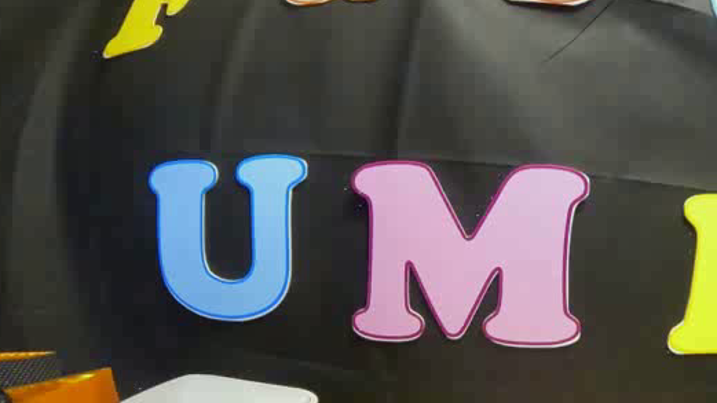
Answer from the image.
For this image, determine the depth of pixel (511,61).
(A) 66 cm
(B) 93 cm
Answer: (A)
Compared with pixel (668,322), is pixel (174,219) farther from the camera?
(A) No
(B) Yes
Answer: (B)
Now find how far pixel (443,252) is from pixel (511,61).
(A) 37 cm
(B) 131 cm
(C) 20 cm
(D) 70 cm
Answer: (A)
